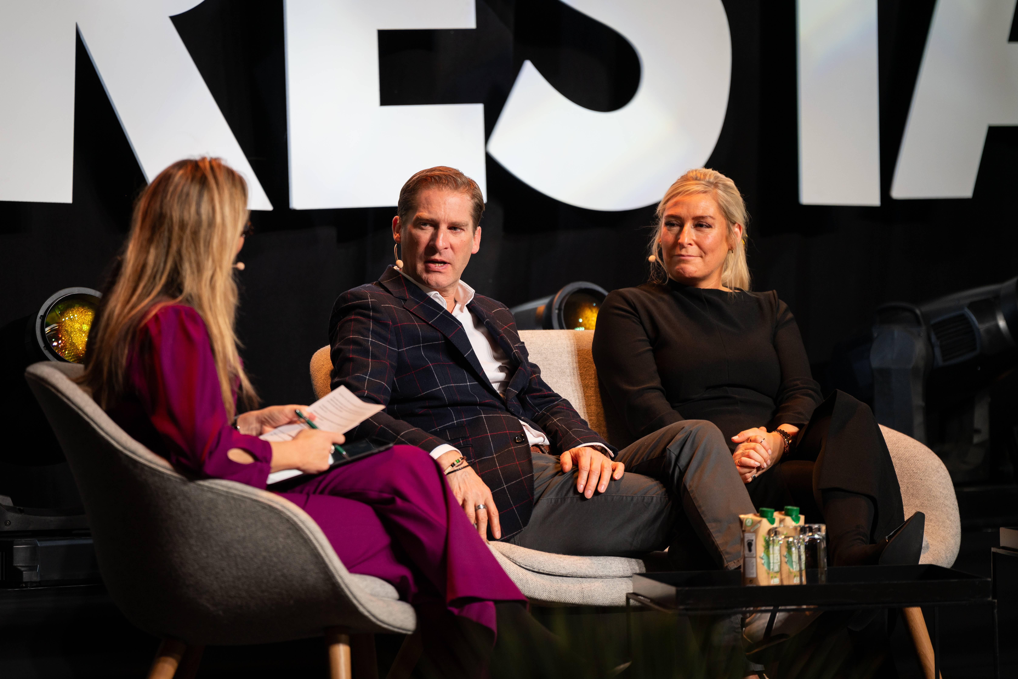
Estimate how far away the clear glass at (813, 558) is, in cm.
508.9
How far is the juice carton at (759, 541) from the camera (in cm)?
499.7
